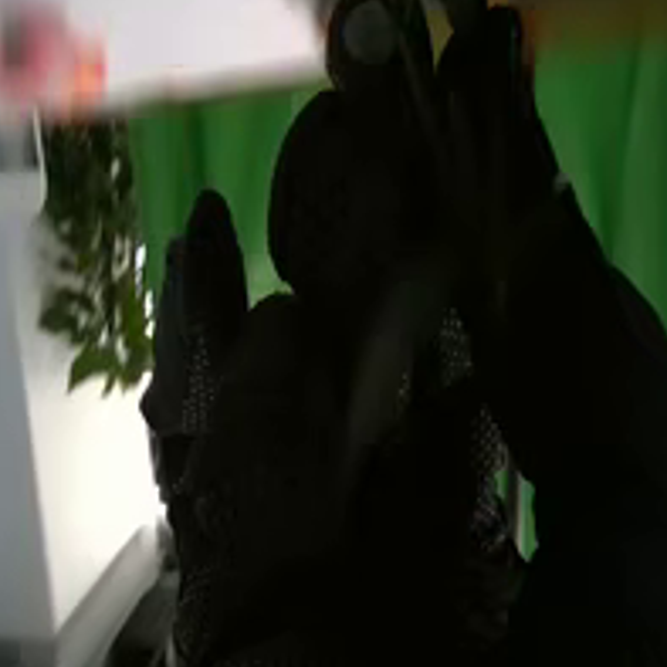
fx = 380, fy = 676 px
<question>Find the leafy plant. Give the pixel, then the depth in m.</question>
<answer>99,252, 2.70 metres</answer>
